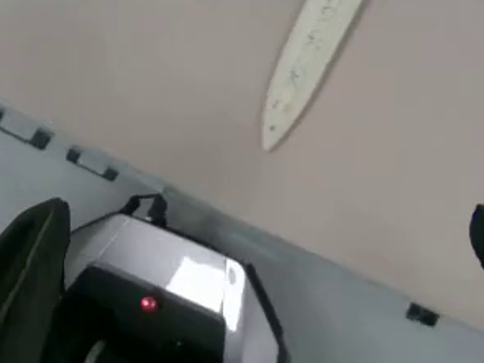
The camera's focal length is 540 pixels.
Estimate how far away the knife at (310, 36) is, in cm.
27.5
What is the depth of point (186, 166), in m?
0.297
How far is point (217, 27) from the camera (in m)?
0.280
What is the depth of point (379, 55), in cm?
26.5
